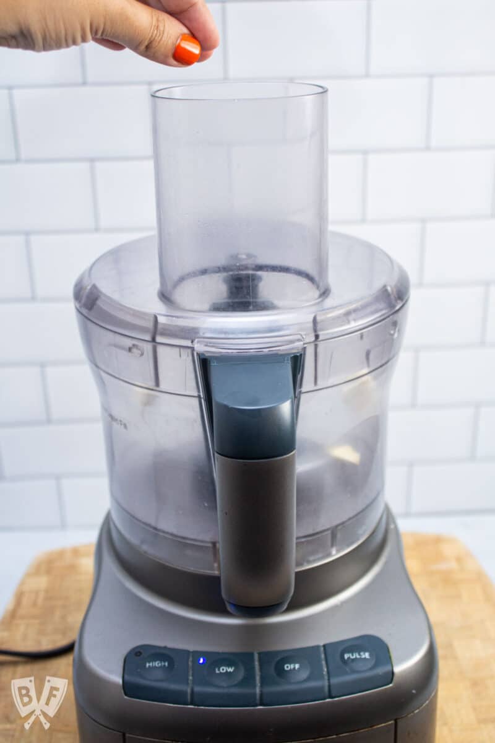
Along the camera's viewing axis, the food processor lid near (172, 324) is 0.650 m out.
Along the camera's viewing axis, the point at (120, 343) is 0.672 m out.
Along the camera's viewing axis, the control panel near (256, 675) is 0.662 m out.
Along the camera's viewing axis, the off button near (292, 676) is 0.659 m out.
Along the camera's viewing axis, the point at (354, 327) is 0.662 m out.
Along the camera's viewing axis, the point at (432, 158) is 0.916 m out.
